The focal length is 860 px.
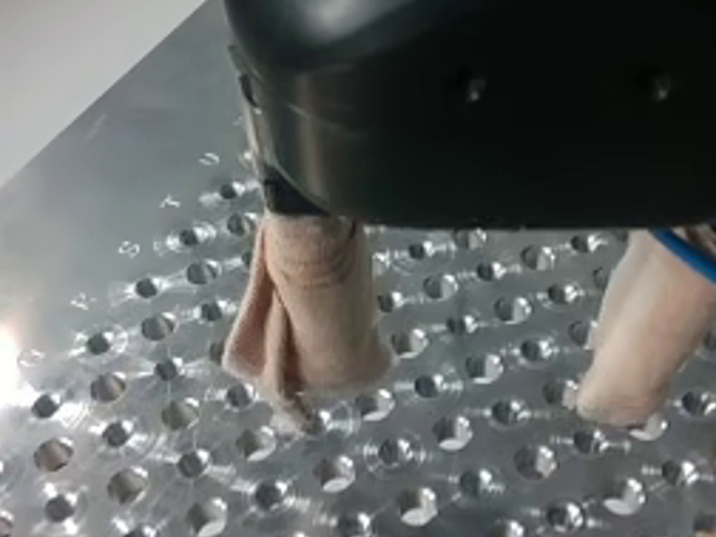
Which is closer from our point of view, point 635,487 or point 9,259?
point 635,487

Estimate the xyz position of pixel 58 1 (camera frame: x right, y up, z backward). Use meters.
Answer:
(-0.109, 0.097, -0.335)

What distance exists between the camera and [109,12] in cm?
32.8

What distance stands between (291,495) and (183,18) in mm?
199

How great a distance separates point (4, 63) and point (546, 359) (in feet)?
0.70

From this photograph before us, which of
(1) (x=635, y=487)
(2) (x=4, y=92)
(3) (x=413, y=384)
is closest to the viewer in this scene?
(1) (x=635, y=487)

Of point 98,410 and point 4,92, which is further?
point 4,92

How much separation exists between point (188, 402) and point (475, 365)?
2.73 inches

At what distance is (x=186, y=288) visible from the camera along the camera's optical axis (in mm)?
233

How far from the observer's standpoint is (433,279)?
22.9 centimetres

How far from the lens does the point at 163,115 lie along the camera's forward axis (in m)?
0.28

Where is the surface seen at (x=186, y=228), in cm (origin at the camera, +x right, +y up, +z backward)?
(-4.8, 1.1, -24.8)

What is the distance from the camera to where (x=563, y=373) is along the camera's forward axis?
205 millimetres

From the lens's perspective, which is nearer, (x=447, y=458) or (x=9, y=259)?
(x=447, y=458)

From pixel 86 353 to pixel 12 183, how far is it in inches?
2.84

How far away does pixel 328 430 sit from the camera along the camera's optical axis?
20.1cm

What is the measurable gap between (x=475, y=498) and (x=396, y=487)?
0.70 inches

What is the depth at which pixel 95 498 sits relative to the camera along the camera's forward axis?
0.19 m

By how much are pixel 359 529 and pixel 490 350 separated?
2.20 inches

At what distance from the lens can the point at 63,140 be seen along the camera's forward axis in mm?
277

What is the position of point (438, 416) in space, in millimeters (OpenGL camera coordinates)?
(19, -35, -200)

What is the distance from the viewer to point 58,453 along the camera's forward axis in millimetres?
203

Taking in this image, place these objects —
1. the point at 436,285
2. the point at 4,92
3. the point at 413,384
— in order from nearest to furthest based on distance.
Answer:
the point at 413,384, the point at 436,285, the point at 4,92
